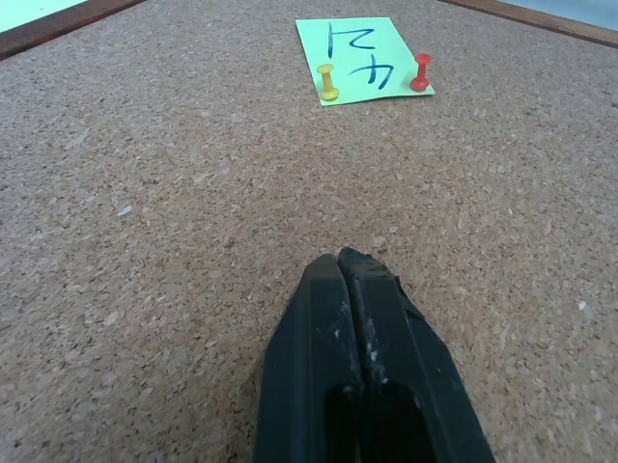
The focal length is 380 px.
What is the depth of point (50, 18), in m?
0.183
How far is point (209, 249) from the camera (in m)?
0.108
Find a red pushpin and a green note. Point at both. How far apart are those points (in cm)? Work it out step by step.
Red pushpin: pixel (422, 72), depth ~ 16.0 cm
Green note: pixel (364, 60), depth ~ 17.9 cm
Gap across the image ~ 2.6 cm
Depth gap = 17.9 - 16.0 = 1.9 cm
Straight-line distance = sqrt(gap across the image**2 + depth gap**2) = sqrt(2.6**2 + 1.9**2) = 3.2 cm
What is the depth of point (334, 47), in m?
0.184
